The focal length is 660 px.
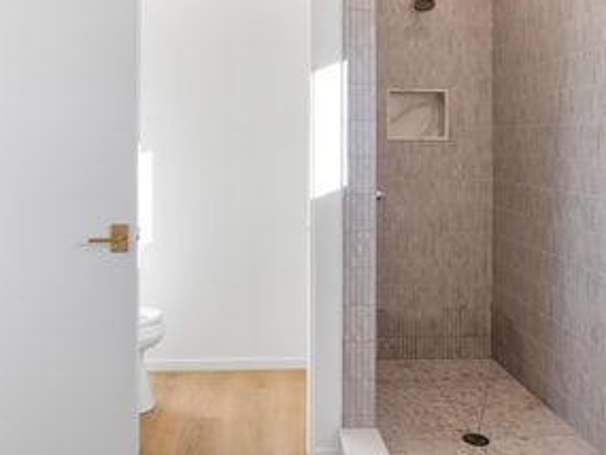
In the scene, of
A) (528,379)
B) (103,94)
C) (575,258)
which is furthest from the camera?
(528,379)

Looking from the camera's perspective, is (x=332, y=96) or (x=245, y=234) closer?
(x=332, y=96)

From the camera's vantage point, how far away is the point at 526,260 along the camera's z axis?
3.11 m

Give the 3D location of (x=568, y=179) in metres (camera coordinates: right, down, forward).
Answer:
(1.06, -0.20, 2.67)

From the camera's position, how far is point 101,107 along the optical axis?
7.24ft

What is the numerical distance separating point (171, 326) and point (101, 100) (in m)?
1.65

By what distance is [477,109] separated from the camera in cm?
338

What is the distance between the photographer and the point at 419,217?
3.43 meters

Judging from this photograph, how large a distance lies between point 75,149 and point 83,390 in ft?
2.71

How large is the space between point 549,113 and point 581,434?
1274 mm

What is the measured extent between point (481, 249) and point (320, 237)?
1332 mm

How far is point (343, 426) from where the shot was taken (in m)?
2.56

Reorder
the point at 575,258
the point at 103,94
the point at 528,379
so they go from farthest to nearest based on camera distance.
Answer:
the point at 528,379 > the point at 575,258 > the point at 103,94

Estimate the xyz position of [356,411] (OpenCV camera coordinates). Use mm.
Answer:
(192, 663, 2548)

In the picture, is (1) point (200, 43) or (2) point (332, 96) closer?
(2) point (332, 96)

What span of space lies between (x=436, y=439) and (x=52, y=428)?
4.64 feet

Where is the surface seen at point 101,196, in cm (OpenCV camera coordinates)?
(-69, -11, 225)

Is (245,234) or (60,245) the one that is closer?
(60,245)

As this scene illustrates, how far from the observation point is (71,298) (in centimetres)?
228

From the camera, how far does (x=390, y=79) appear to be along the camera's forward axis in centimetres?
333

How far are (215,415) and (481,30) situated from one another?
7.45 ft

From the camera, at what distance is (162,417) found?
2994 millimetres

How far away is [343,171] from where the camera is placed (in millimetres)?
2427
